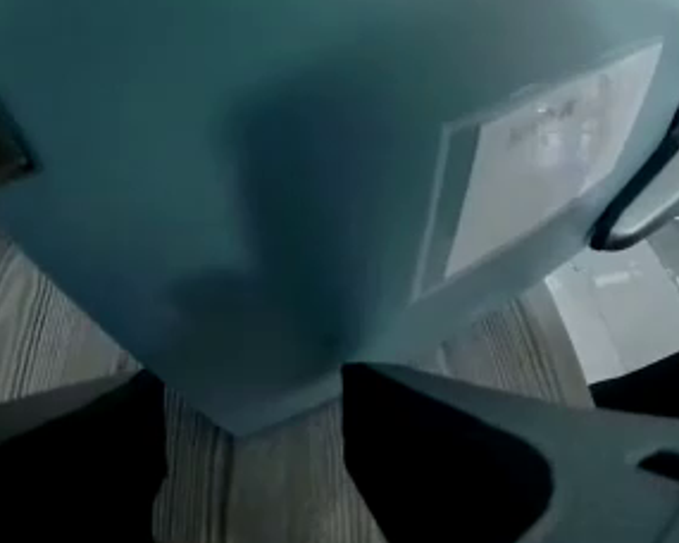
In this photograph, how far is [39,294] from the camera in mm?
158

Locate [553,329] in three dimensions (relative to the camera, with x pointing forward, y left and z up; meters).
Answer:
(0.221, -0.132, -0.039)

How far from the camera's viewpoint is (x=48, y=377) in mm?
141

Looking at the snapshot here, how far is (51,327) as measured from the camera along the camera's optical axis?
15.2 centimetres

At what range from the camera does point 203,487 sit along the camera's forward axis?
141 millimetres

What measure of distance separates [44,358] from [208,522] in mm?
111

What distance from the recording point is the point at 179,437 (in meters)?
0.148

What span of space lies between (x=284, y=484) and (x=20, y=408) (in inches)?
5.02

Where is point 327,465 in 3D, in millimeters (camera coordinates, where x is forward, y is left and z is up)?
(159, 2, -87)

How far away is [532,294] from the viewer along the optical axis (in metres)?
0.231

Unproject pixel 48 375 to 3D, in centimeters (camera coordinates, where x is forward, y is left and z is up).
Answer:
(14.1, 13.7, -5.9)

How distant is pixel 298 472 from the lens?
15.4cm

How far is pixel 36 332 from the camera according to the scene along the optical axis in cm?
14.8

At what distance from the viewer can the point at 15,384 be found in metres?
0.133
